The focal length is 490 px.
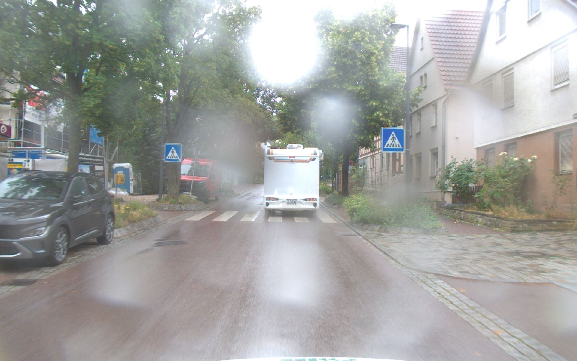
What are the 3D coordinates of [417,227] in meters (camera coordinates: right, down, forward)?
(3.61, 1.38, 14.05)

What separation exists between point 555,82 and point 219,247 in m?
12.1

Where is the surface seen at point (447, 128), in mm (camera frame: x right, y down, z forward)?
(7805, -2392, 24599)

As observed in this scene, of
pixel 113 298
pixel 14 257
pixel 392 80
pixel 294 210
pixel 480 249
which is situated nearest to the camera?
pixel 113 298

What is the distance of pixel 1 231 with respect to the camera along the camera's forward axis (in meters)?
7.72

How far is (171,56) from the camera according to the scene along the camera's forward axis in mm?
13635

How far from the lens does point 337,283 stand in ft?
24.1

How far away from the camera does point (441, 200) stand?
2453cm

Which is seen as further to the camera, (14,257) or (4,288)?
(14,257)

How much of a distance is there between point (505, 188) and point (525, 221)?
1.79 m

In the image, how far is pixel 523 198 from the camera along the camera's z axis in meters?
17.6

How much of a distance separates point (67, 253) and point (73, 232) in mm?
417

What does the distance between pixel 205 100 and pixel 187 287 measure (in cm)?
1627

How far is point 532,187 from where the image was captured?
16994 millimetres

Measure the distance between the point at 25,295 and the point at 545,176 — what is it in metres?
15.6

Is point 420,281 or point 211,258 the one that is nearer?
point 420,281

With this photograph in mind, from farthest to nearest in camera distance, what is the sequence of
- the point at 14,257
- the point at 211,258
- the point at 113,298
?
1. the point at 211,258
2. the point at 14,257
3. the point at 113,298

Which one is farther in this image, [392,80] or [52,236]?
[392,80]

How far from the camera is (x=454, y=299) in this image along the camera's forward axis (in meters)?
6.49

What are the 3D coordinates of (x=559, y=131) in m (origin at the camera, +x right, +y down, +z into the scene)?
(8.56, -1.43, 15.61)

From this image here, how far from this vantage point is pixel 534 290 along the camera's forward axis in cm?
708

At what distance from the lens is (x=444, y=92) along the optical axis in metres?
25.1

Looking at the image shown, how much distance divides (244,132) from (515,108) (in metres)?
21.2
